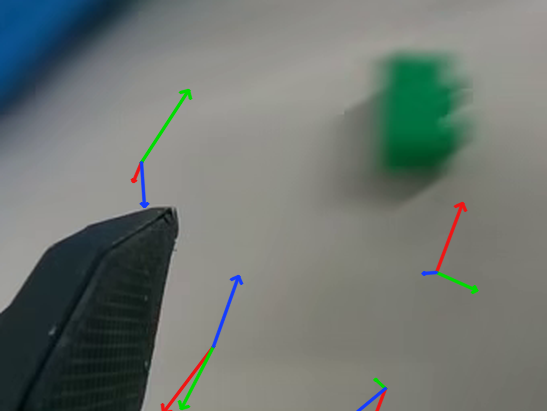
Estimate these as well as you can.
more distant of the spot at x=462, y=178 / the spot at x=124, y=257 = the spot at x=462, y=178
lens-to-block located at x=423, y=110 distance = 168 mm
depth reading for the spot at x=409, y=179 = 174 mm
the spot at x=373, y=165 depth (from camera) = 179 mm
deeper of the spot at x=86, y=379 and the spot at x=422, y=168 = the spot at x=422, y=168
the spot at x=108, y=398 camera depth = 75 mm
